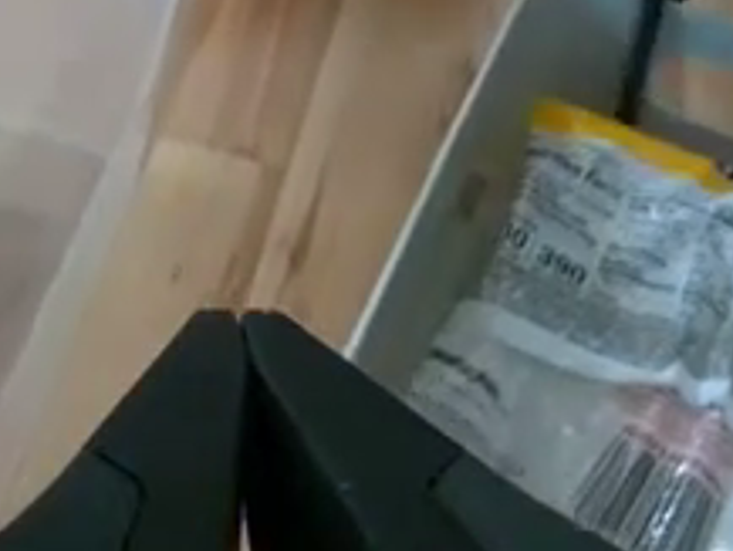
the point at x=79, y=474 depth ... 7.0cm
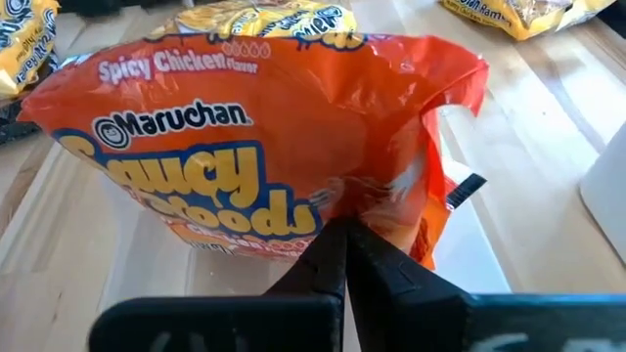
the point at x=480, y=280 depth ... 16.8cm
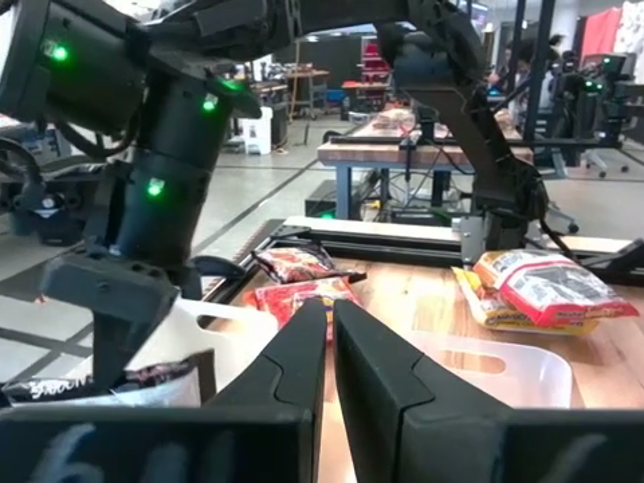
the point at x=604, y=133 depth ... 161.4cm
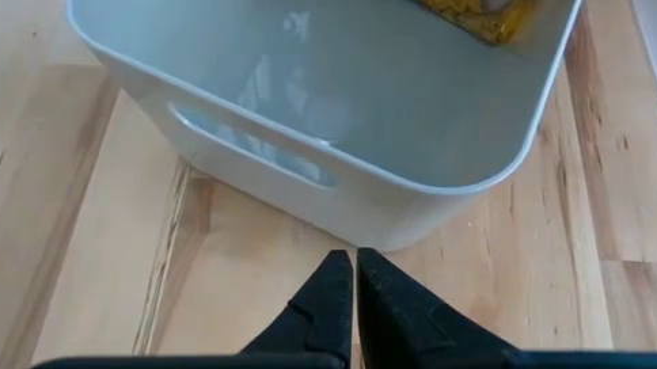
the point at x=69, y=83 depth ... 21.1cm
